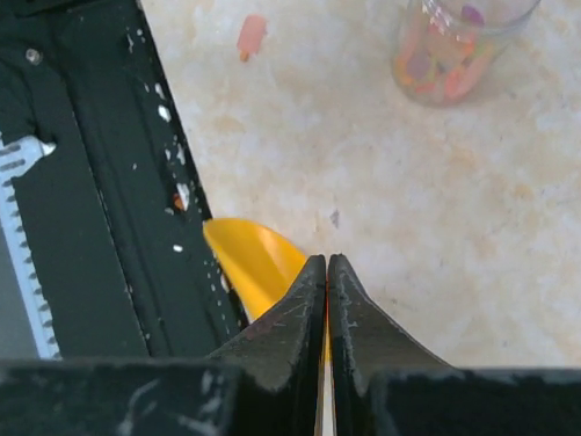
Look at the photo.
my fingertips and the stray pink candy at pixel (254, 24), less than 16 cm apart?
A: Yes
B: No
B

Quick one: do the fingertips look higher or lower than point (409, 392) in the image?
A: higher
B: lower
A

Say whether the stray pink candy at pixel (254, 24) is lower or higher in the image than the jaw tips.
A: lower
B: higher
B

